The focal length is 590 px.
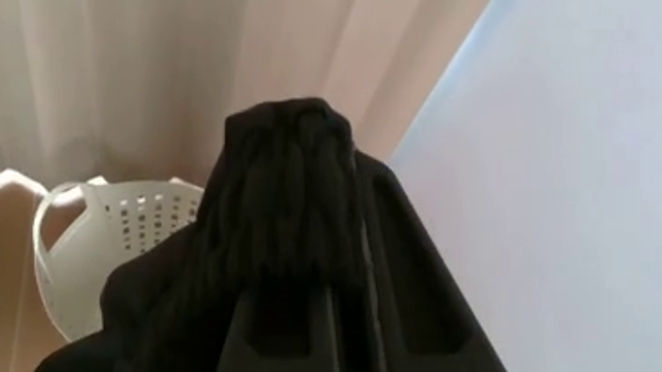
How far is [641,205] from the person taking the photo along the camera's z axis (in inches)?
29.14

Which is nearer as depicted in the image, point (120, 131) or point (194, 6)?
point (194, 6)

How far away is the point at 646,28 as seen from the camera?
2.449 feet

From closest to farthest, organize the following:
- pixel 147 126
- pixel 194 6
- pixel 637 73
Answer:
pixel 637 73
pixel 194 6
pixel 147 126

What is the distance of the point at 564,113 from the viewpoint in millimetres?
877

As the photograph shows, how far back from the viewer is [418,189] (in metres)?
1.30

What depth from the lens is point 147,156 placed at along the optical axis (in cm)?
132.2

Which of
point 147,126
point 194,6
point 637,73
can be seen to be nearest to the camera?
point 637,73

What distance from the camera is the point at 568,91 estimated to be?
0.87 meters

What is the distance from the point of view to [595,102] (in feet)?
2.69

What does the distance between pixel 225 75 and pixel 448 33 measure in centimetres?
42.3

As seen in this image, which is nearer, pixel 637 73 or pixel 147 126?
pixel 637 73

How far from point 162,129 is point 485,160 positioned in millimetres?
660

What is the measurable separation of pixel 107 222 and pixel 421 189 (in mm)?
654

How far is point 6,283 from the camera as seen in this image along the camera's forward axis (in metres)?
1.25

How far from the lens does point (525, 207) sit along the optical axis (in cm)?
95.1

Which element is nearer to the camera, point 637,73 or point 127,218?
point 637,73

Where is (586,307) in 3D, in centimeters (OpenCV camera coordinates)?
(34.2, 16.4, 81.4)

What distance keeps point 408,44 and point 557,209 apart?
434mm

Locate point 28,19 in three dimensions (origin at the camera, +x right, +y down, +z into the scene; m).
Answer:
(-0.493, -0.272, 0.931)

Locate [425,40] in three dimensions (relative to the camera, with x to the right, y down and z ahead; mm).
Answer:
(173, -269, 1120)

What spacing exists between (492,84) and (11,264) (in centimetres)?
108.5

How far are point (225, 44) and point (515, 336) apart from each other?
700mm
